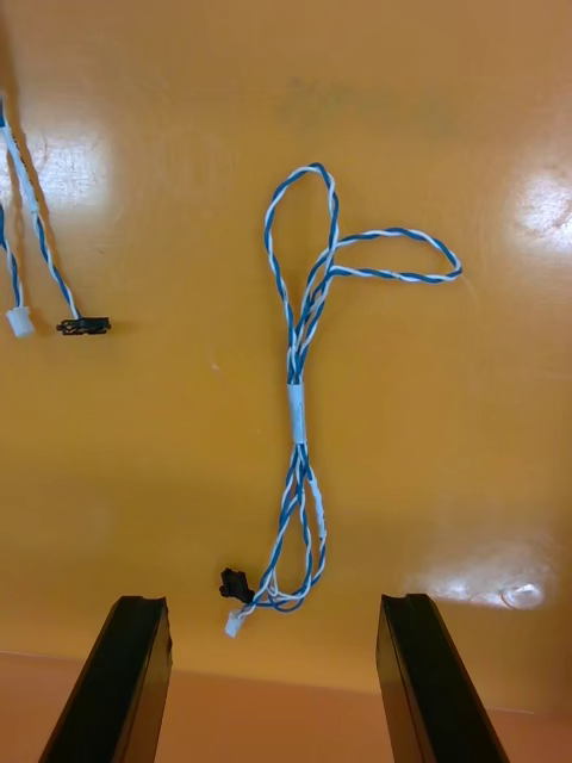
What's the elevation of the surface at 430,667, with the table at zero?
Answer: Around 3.1 inches.
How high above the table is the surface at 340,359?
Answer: Around 0.0 inches.
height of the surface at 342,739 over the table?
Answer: Around 0.6 inches.
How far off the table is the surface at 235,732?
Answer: Around 0.7 inches.
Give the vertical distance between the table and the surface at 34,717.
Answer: Around 0.8 inches.
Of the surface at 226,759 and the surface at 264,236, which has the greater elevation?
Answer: The surface at 226,759.
